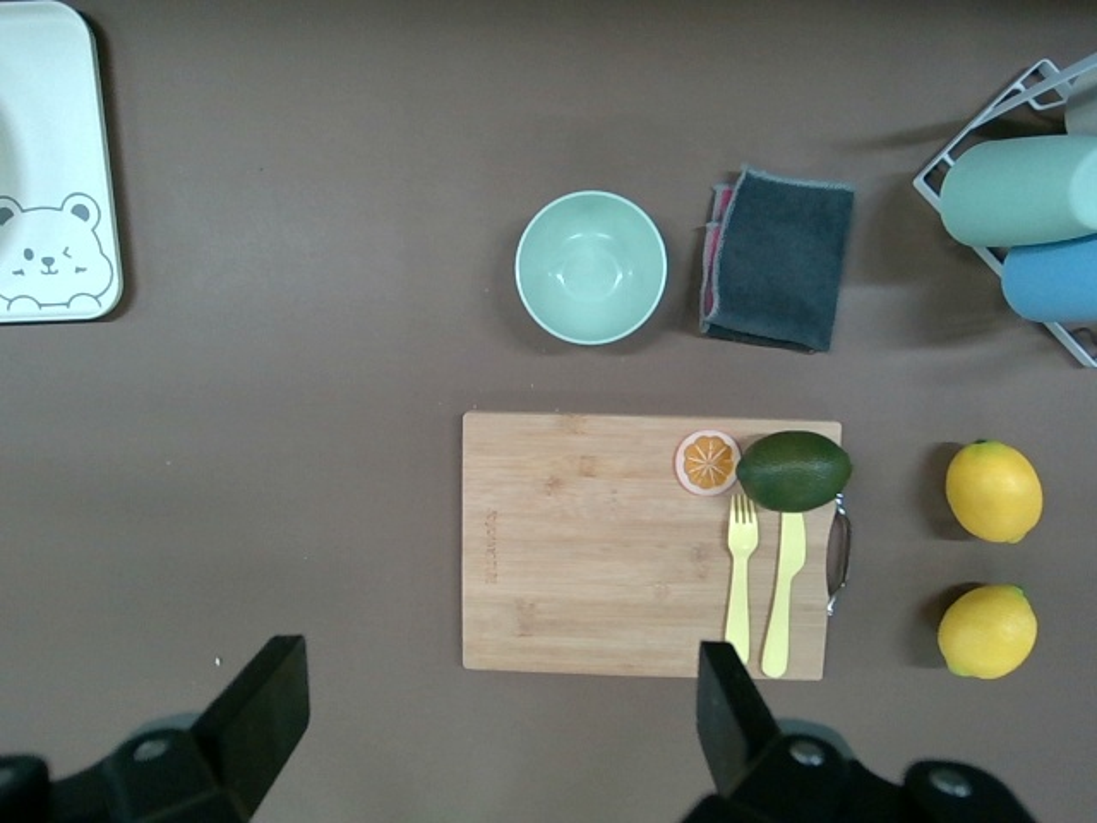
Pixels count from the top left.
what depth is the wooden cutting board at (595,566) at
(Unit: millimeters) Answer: Approx. 595 mm.
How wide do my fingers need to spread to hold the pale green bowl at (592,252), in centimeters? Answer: Approx. 12.0 cm.
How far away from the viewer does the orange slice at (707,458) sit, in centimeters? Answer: Approx. 57.5 cm.
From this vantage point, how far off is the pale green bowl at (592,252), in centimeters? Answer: Approx. 56.3 cm.
